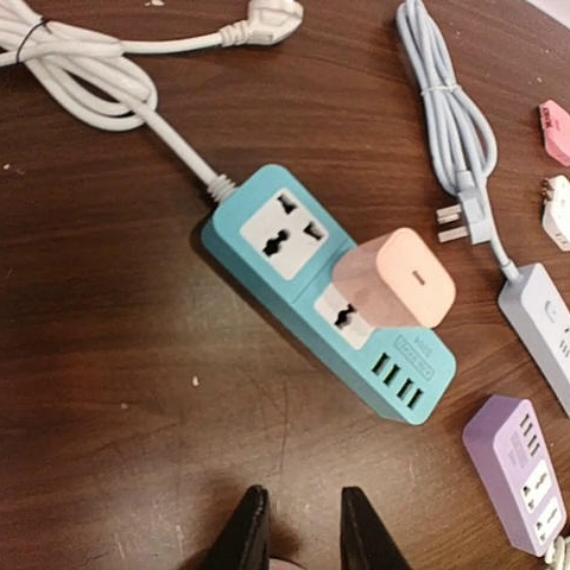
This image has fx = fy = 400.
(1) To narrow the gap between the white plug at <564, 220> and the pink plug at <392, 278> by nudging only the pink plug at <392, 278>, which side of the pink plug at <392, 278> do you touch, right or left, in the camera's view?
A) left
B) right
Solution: A
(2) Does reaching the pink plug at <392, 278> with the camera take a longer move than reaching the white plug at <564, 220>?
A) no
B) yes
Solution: A
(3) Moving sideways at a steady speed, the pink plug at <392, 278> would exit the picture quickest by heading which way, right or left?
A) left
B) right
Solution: B
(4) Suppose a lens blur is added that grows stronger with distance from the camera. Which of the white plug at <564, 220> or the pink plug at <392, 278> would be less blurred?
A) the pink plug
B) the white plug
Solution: A
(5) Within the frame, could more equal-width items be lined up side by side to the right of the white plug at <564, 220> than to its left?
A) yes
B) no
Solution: B
